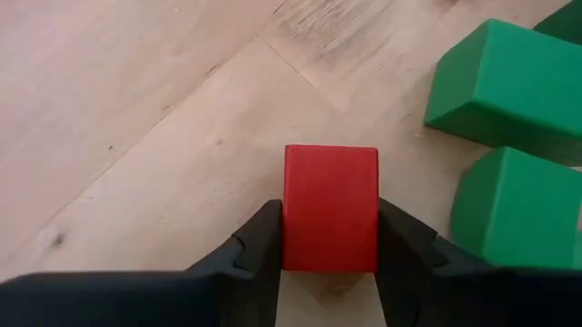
### Is the small green block at (506, 99) farther from the left or right edge of the photo?
left

### Is the small green block at (506, 99)'s center x pixel coordinate less than the red cube at (330, 201)'s?
no

### For a loop over y counting up from 0 in top-left-origin pixel coordinates, which is reached first, the small green block at (506, 99) or the red cube at (330, 201)?
the small green block

